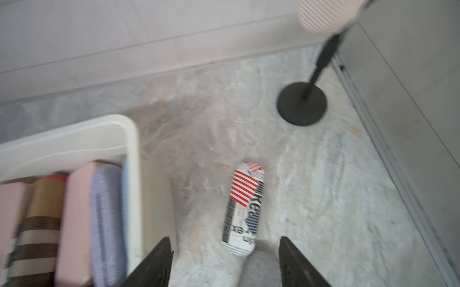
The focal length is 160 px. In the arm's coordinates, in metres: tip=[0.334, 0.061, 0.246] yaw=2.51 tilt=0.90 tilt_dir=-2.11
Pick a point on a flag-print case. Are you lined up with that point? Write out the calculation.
Flag-print case: at (245, 204)
Spot straight below the gripper: (237, 236)
Offset right in the picture ≈ 0.016 m
Offset up in the picture ≈ 0.050 m
Picture right, in the arm's axes = (cos(yaw), sin(yaw)) = (cos(2.51), sin(2.51)) = (-0.807, 0.590)
Picture up, in the arm's axes = (-sin(yaw), cos(yaw)) = (-0.590, -0.807)
Move = offset right × picture right + offset up × picture up = 0.016 × (-0.807, 0.590) + 0.050 × (-0.590, -0.807) = (-0.042, -0.031) m
Target = tip + move = (0.334, 0.061) + (-0.042, -0.031) = (0.292, 0.030) m
Length of the move = √((-0.042)² + (-0.031)²) = 0.052 m
Lined up (within 0.02 m)? 0.052 ≥ 0.02, so no
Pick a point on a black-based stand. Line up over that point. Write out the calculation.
Black-based stand: at (301, 104)
Spot straight below the gripper: (237, 236)
Offset right in the picture ≈ 0.157 m
Offset up in the picture ≈ 0.263 m
Picture right, in the arm's axes = (cos(yaw), sin(yaw)) = (cos(2.51), sin(2.51)) = (-0.807, 0.590)
Picture up, in the arm's axes = (-sin(yaw), cos(yaw)) = (-0.590, -0.807)
Move = offset right × picture right + offset up × picture up = 0.157 × (-0.807, 0.590) + 0.263 × (-0.590, -0.807) = (-0.282, -0.120) m
Target = tip + move = (0.334, 0.061) + (-0.282, -0.120) = (0.052, -0.059) m
Length of the move = √((-0.282)² + (-0.120)²) = 0.306 m
Lined up before the move (within 0.02 m)? 0.306 ≥ 0.02, so no
